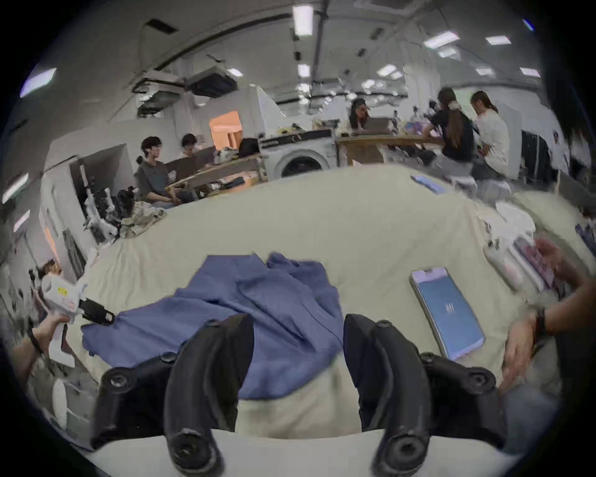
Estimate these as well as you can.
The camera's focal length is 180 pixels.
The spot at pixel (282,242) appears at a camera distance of forty centimetres.
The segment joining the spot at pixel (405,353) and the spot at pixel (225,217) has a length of sixty-six centimetres.
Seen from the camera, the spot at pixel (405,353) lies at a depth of six centimetres.
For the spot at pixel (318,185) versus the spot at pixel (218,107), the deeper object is the spot at pixel (218,107).
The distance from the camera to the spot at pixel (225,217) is sixty-two centimetres.
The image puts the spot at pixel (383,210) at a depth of forty-four centimetres.
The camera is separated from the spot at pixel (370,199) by fifty-one centimetres.
